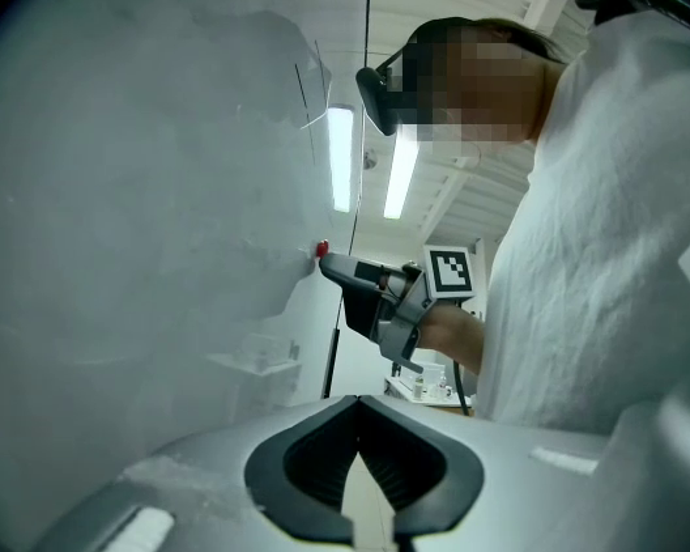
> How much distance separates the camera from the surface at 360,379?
2.458 m.
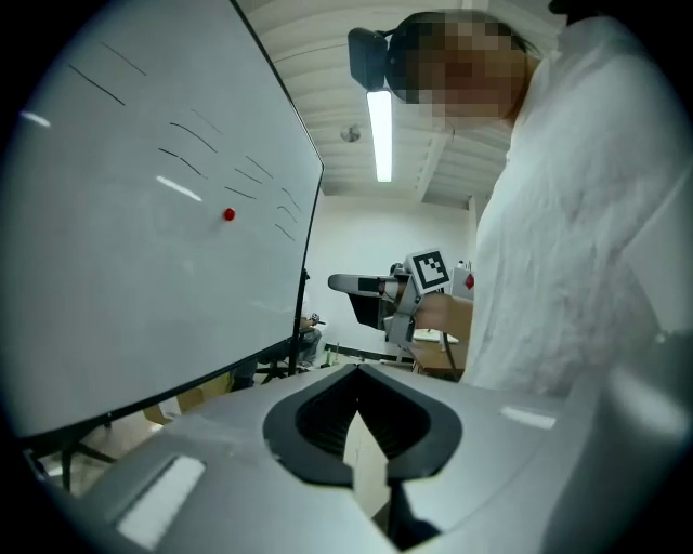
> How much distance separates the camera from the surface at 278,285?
0.573 m.
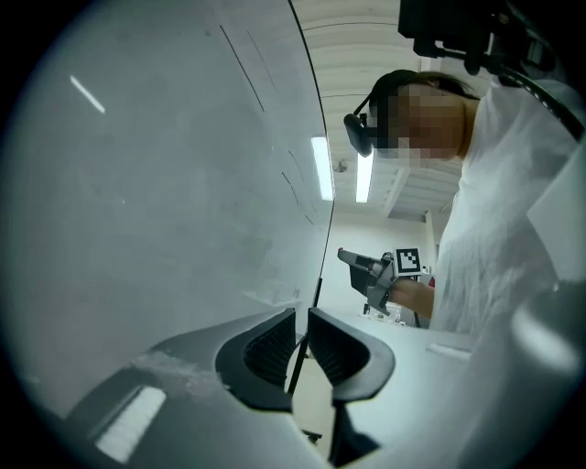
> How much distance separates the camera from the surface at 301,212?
0.383 m.
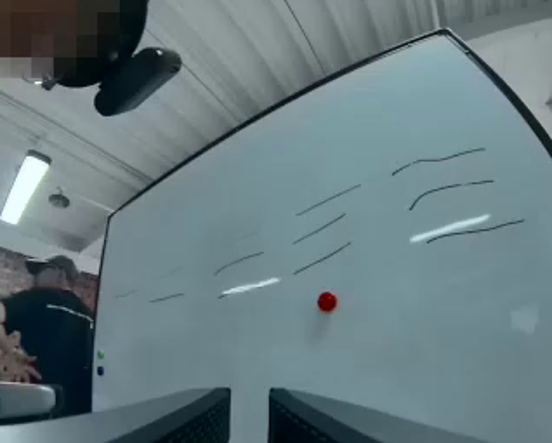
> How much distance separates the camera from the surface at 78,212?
2.697 m.
